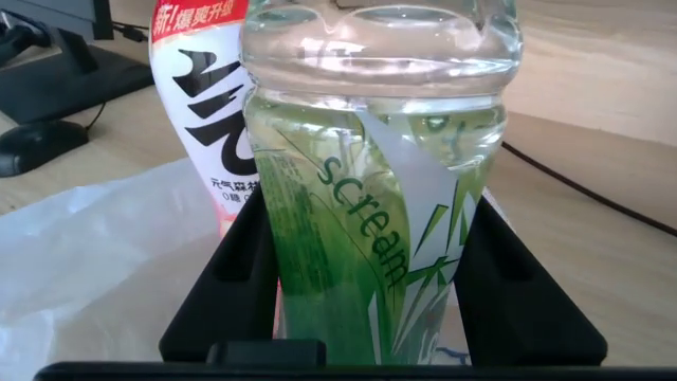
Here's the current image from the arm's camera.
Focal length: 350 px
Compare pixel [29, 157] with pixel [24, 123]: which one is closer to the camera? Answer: Pixel [29, 157].
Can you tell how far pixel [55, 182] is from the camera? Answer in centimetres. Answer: ~32.6 cm.
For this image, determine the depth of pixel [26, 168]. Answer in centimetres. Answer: ~33.8 cm.
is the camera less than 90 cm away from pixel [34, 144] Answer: Yes.
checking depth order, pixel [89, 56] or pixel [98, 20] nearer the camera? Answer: Pixel [98, 20].
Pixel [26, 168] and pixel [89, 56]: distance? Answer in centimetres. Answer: ~24.5 cm.
